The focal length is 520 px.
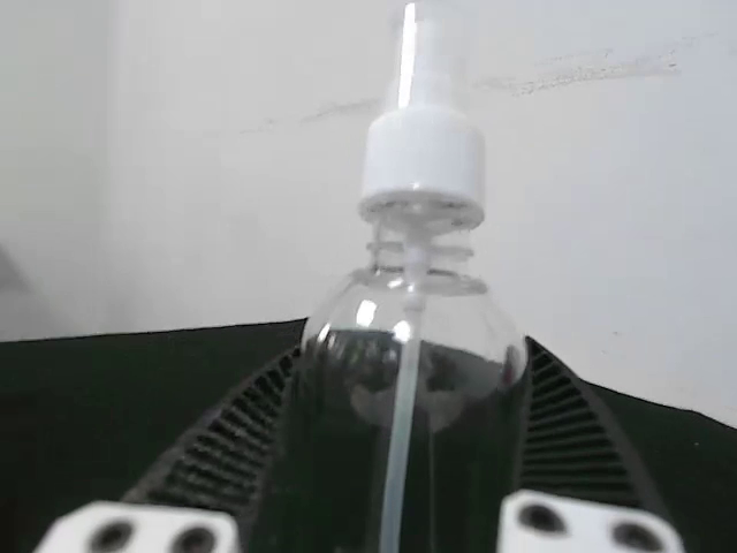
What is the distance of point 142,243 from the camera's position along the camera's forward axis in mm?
804

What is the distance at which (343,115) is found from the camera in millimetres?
515

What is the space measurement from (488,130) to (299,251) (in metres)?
0.253

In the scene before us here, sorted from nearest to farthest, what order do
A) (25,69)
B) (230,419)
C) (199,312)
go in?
(230,419) → (199,312) → (25,69)

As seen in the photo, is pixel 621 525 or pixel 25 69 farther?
pixel 25 69

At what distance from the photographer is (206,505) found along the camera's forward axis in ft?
0.284

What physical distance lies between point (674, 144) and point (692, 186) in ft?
0.091

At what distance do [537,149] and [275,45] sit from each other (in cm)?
33.6

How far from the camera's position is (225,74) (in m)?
0.639

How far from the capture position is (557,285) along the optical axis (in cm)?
36.9

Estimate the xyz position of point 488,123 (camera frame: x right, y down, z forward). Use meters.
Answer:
(0.097, -0.113, 0.401)

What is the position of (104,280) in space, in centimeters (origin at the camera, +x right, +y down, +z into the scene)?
(-44.3, 1.6, 90.4)

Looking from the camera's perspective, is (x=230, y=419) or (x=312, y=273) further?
(x=312, y=273)

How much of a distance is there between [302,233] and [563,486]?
495mm

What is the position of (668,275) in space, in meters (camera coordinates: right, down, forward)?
(0.187, 0.003, 0.321)

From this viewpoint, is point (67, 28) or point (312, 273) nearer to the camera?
point (312, 273)

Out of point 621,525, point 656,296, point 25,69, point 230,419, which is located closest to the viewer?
point 621,525

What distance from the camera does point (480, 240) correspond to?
413 mm

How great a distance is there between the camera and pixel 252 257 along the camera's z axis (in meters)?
0.628

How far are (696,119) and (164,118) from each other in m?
0.653

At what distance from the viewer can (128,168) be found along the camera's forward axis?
80.4cm

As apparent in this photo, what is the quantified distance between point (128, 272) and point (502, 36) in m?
0.685

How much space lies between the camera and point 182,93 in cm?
70.5
